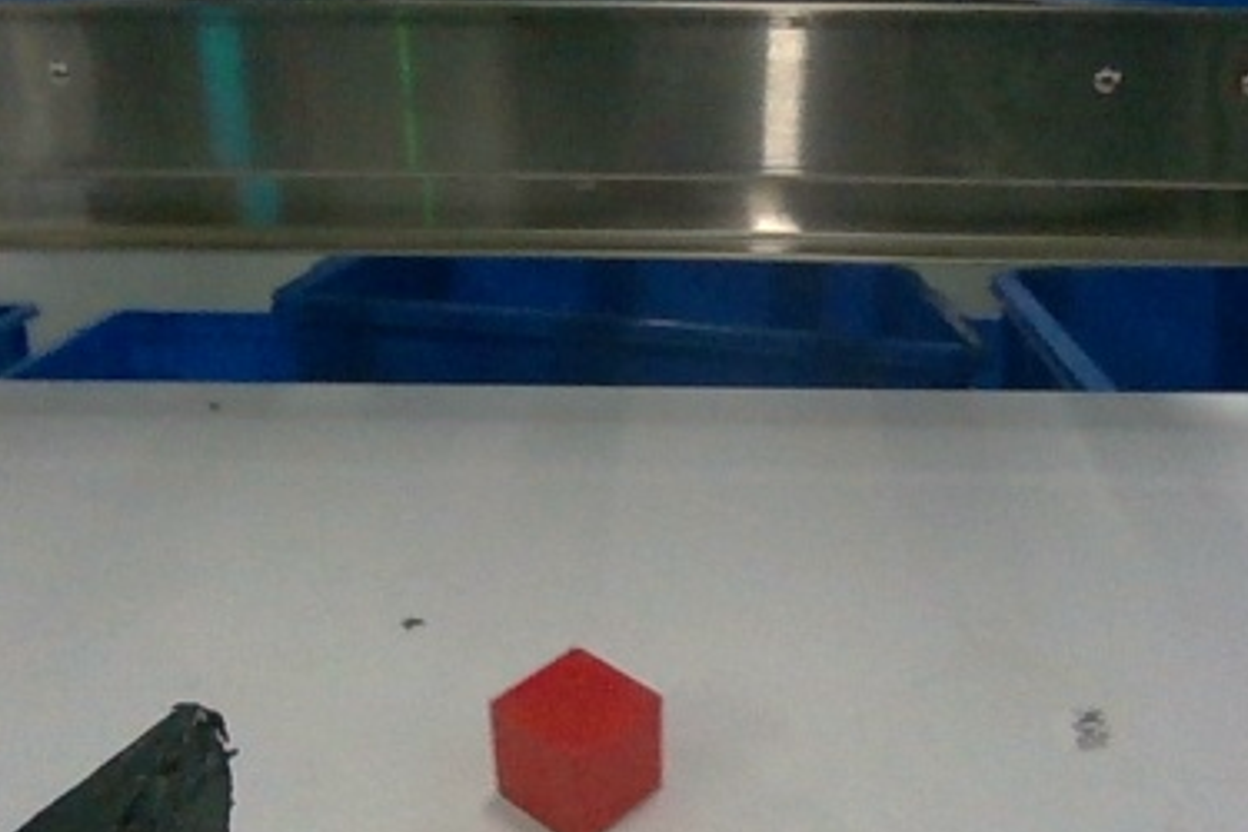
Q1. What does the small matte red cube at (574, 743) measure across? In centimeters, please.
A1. 5 centimeters

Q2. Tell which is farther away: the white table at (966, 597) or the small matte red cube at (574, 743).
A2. the white table

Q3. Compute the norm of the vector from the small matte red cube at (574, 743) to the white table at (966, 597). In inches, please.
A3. 7 inches

